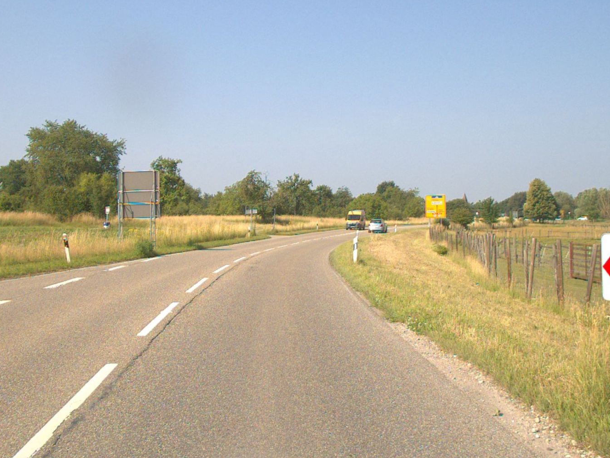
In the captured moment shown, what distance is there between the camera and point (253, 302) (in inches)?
551

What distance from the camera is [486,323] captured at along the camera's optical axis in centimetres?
1127

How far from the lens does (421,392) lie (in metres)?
6.82

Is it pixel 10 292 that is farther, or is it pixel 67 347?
pixel 10 292

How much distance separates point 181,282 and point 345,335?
9029 mm

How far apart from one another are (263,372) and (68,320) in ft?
15.2

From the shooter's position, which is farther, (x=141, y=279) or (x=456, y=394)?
(x=141, y=279)

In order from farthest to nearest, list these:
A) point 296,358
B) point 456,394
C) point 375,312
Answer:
point 375,312
point 296,358
point 456,394

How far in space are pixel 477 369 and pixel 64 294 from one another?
32.4ft

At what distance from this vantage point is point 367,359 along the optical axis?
8.43 meters

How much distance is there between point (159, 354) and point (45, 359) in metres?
1.26

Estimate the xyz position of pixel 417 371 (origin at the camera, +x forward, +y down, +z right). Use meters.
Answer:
(7.73, 1.41, 1.17)

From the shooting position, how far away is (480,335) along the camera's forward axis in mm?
9343

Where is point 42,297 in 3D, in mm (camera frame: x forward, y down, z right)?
(14294, 1291, -5192)

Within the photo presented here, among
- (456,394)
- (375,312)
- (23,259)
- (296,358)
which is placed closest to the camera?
(456,394)

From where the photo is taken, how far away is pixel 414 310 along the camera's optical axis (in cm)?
1146

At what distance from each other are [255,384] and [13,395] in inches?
85.1

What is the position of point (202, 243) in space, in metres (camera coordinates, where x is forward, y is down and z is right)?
(41.69, 0.81, -5.83)

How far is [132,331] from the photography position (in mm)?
10043

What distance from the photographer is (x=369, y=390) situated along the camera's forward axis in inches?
271

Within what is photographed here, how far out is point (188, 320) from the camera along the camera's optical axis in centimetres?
1130

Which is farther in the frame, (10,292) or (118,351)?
(10,292)

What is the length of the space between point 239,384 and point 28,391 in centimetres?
191
